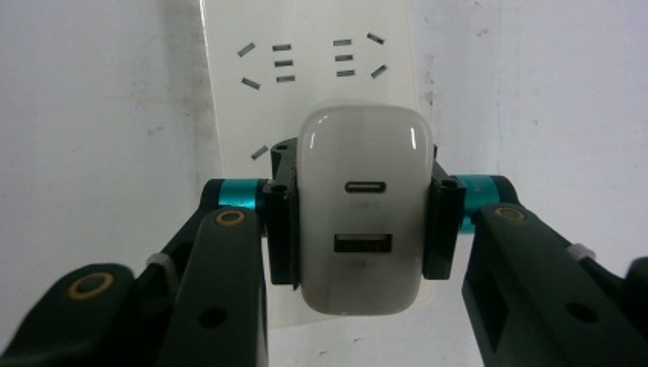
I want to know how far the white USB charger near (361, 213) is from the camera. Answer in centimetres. 8 cm
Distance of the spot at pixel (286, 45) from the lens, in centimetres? 14 cm
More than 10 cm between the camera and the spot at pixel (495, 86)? yes
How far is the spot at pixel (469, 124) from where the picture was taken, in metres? 0.18 m
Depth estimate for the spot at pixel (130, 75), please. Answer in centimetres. 16 cm
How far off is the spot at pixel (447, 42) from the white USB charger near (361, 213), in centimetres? 13 cm
